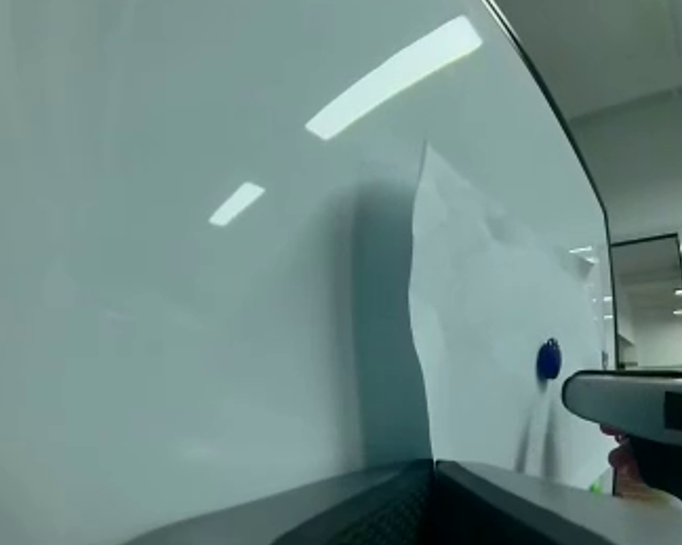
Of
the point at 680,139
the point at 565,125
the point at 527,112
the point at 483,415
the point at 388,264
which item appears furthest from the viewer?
the point at 680,139

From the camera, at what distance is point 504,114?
19.4cm

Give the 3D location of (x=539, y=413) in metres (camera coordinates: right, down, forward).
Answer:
(0.123, 0.090, 0.162)

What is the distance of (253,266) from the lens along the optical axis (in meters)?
0.078

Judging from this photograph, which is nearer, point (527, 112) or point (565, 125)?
point (527, 112)

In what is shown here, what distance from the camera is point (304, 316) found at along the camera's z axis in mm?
84

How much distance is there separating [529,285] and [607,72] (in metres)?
2.900

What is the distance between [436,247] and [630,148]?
3.131 m

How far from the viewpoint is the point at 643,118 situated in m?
1.822

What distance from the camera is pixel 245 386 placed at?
0.234ft

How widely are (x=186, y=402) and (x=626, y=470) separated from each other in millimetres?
242

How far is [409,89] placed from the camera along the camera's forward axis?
12.8 cm

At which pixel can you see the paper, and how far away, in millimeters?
(468,295), 138 millimeters

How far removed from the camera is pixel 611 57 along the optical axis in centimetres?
158.5

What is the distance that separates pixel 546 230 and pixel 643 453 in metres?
0.178

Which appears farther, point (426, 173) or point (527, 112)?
point (527, 112)

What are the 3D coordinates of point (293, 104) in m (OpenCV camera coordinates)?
(-0.015, -0.049, 0.092)

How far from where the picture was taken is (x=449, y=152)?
0.459 ft
